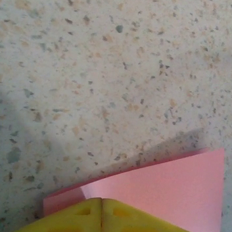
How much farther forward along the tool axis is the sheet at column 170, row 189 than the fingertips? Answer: Around 2.5 centimetres
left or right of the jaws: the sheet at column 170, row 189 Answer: Right
